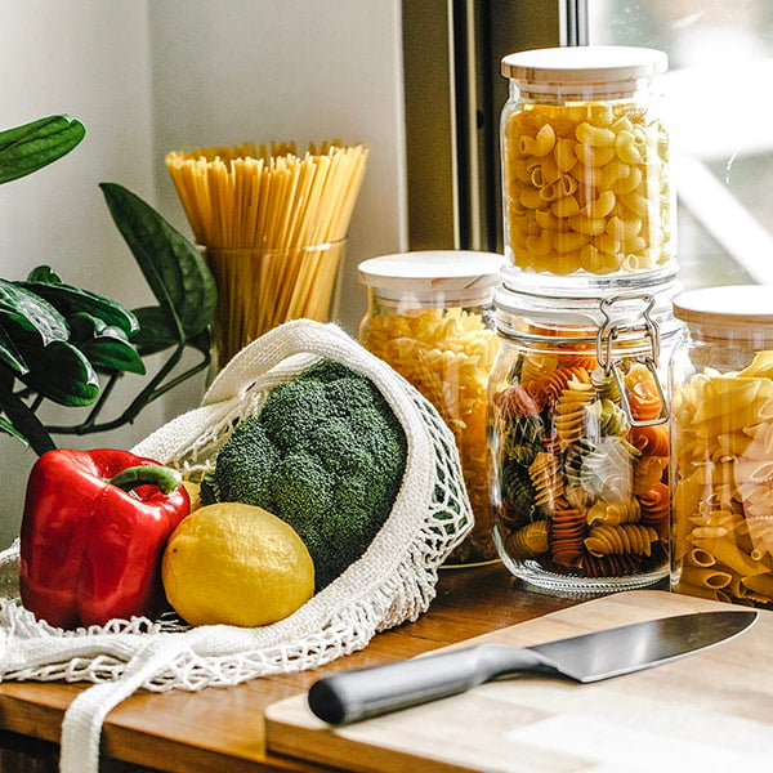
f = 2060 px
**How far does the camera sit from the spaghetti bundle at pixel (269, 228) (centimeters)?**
Roughly 122.9 cm.

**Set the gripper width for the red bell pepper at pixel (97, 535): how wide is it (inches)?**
Roughly 3.7 in.

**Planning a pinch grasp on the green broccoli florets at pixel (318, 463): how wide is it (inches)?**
Roughly 4.3 in.

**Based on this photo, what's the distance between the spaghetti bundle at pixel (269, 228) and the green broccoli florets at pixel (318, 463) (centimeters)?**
Roughly 20.8 cm.

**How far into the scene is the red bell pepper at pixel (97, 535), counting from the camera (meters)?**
Roughly 1.028 m.

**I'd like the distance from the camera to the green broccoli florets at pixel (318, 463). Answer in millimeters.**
Roughly 1074 mm.

